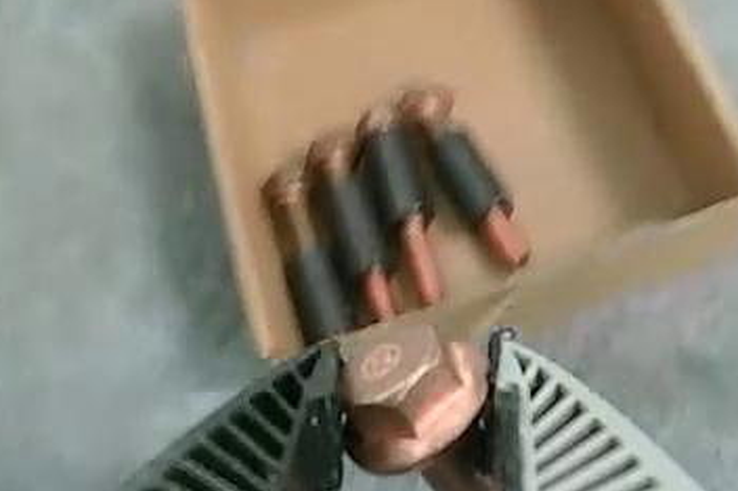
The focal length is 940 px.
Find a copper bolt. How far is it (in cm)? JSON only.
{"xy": [414, 391], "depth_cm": 12.2}
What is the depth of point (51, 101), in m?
0.384
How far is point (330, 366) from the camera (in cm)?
12.6
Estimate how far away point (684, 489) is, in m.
0.096
